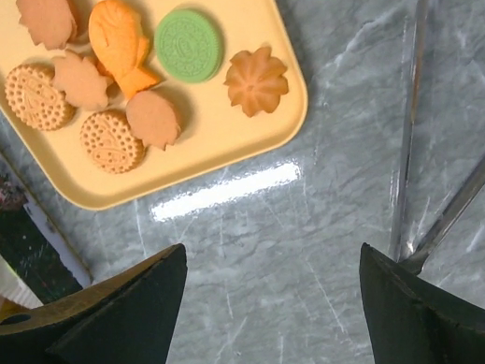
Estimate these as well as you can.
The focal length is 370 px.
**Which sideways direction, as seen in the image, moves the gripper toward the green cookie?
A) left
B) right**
A)

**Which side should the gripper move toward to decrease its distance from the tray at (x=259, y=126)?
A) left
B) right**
A)

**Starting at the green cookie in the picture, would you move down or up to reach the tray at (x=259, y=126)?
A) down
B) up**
A)

